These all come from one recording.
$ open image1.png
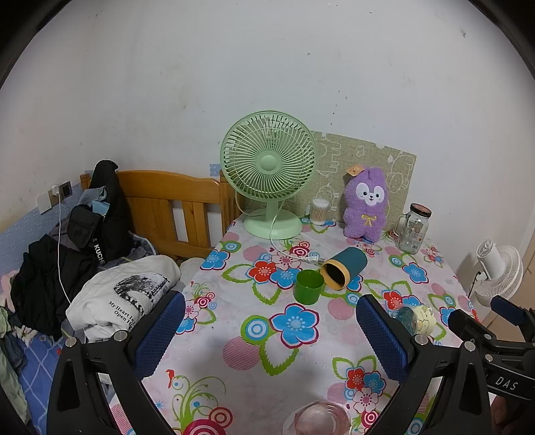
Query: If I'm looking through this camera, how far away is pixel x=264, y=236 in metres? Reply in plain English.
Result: The depth is 0.556 metres.
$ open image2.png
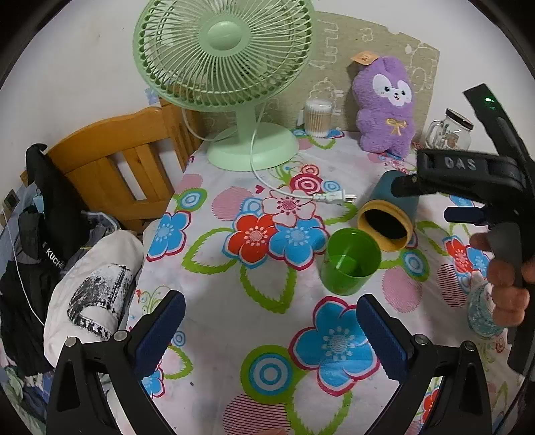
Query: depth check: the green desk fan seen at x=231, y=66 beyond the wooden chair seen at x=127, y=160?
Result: no
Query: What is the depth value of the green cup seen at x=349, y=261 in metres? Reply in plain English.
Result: It's about 0.210 metres away.
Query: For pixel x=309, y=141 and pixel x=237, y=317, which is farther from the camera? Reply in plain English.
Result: Pixel x=309, y=141.
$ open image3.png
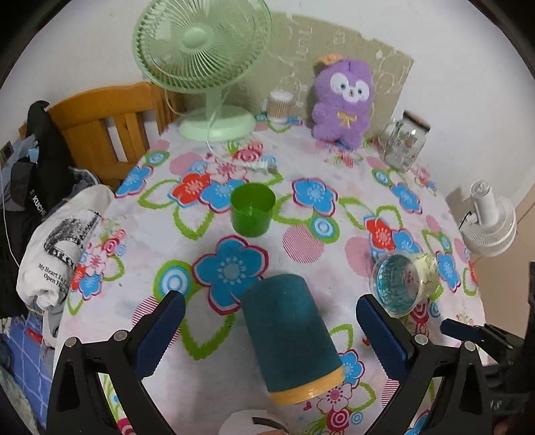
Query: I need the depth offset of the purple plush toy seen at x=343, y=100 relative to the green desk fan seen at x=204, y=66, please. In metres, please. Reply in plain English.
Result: The purple plush toy seen at x=343, y=100 is farther by 0.122 metres.
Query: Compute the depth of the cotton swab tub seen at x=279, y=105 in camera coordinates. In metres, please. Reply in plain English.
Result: 0.404 metres or so.
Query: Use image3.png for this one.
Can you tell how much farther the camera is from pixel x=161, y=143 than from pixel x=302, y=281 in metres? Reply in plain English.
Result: 0.175 metres, approximately.
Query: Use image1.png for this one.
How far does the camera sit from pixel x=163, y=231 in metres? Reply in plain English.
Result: Estimated at 0.805 metres.
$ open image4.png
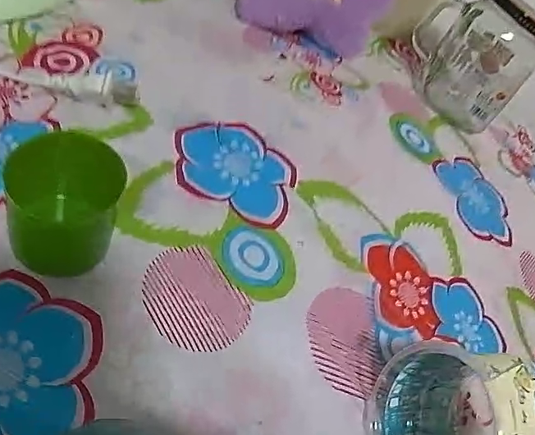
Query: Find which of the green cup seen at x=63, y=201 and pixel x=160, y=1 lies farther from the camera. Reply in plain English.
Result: Pixel x=160, y=1 is further.
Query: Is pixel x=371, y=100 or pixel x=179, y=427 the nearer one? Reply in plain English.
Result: It looks like pixel x=179, y=427 is nearer.
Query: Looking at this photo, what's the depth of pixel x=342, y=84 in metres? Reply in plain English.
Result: Roughly 0.417 metres from the viewpoint.
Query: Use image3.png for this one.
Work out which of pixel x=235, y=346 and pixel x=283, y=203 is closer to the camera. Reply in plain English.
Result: The nearer one is pixel x=235, y=346.
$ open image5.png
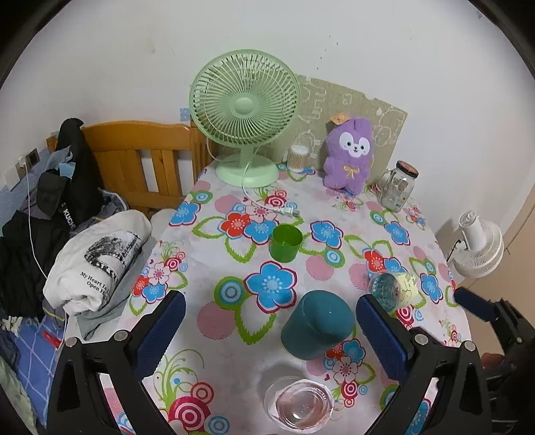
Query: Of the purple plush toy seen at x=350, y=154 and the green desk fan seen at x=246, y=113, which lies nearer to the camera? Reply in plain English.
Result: The green desk fan is nearer.
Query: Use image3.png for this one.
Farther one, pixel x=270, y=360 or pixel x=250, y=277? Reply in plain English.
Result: My answer is pixel x=250, y=277.
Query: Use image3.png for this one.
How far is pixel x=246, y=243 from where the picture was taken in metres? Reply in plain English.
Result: The depth is 0.246 metres.
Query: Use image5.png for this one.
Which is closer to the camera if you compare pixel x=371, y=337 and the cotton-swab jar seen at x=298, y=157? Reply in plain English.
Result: Closer: pixel x=371, y=337
